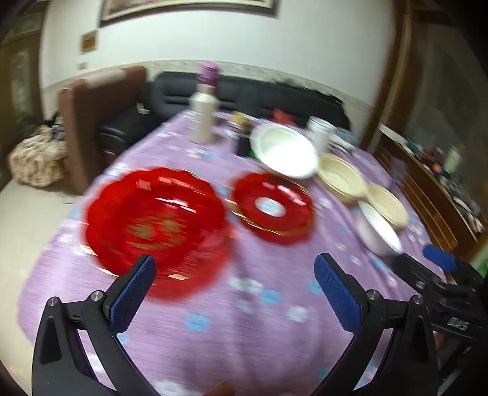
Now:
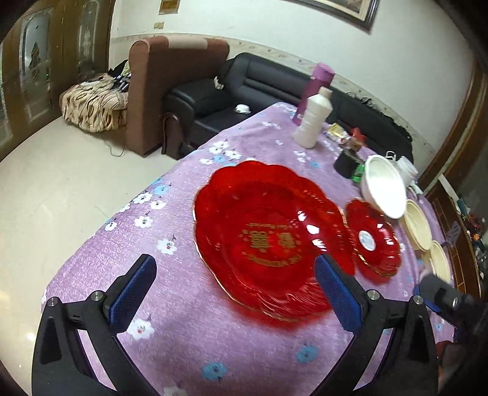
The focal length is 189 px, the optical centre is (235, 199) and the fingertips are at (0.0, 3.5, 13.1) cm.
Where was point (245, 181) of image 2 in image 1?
[126, 188]
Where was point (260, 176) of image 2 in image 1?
[141, 181]
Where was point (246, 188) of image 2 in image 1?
[128, 193]
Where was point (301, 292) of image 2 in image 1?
[181, 265]
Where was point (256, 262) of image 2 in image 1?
[143, 249]
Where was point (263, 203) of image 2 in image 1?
[148, 201]
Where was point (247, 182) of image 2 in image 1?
[128, 189]
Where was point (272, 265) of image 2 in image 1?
[158, 249]
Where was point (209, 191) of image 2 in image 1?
[96, 203]
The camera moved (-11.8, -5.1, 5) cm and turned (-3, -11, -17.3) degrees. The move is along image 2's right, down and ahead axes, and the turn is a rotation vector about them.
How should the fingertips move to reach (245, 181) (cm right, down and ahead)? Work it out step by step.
Same point in image 1: (126, 188)
Lens distortion: too large to triangulate
Estimated depth ≈ 24.0 cm
Right of the camera = (x − centre x) × depth / focal length = (245 − 235) × 24.0 / 189 = 1.3 cm
Down from the camera = (y − centre y) × depth / focal length = (181 − 199) × 24.0 / 189 = -2.3 cm
Offset = (right, down, depth) − fingertips = (1.3, -2.3, 24.0) − (0.0, 3.5, 13.1) = (1.3, -5.8, 10.9) cm
Is that point where the fingertips would close? no
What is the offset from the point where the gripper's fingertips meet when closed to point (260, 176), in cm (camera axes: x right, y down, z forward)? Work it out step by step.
Same point in image 1: (141, 181)
Lens distortion: too large to triangulate
Estimated depth ≈ 24.9 cm
Right of the camera ≈ 3.3 cm
Down from the camera ≈ -3.2 cm
Offset = (right, down, depth) − fingertips = (3.3, -3.2, 24.9) − (0.0, 3.5, 13.1) = (3.3, -6.7, 11.8) cm
Is that point where the fingertips would close? no
